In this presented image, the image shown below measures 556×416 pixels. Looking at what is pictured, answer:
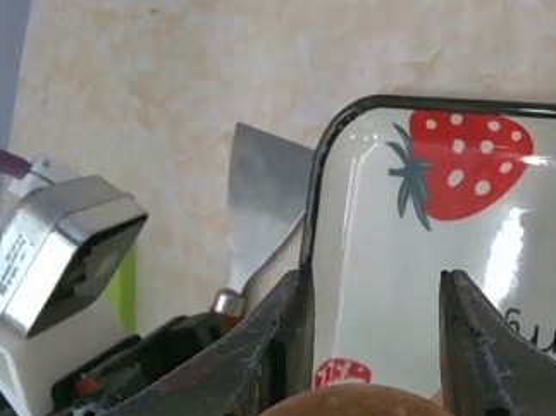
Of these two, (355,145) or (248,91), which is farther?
(248,91)

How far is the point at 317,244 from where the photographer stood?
1.387ft

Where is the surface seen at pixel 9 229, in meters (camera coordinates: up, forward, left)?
(-0.006, 0.233, 0.077)

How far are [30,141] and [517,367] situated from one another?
657 millimetres

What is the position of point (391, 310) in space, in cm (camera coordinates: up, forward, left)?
(-5.4, 38.9, -6.0)

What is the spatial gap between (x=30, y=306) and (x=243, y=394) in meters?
0.162

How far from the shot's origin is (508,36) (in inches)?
13.64

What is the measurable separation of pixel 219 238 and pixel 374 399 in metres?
0.426

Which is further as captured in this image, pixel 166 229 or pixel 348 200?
pixel 166 229

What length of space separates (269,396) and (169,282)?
449 millimetres

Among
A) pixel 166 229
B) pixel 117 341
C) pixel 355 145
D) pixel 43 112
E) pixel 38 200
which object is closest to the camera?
pixel 38 200

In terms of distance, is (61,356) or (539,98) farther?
(539,98)

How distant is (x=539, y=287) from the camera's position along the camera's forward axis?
32.6 cm

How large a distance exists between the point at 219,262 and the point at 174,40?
16.7 cm

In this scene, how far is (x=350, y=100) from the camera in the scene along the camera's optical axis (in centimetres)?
42.1

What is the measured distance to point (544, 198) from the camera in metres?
0.327

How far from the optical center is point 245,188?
1.578 ft

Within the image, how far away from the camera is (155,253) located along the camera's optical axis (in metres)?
0.549

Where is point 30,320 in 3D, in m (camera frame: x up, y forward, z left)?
(-0.033, 0.236, 0.072)

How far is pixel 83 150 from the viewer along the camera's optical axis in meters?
0.631

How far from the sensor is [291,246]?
44.9 centimetres

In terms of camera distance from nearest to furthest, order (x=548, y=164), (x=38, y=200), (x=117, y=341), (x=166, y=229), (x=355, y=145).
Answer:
1. (x=38, y=200)
2. (x=117, y=341)
3. (x=548, y=164)
4. (x=355, y=145)
5. (x=166, y=229)

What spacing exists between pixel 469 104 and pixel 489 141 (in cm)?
2.1
